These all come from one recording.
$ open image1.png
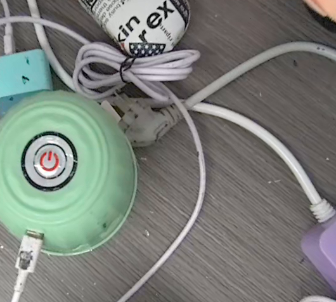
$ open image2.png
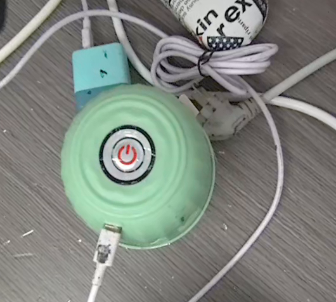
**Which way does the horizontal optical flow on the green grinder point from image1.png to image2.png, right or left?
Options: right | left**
right

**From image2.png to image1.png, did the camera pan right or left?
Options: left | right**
right

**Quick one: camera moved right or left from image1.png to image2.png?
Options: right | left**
left

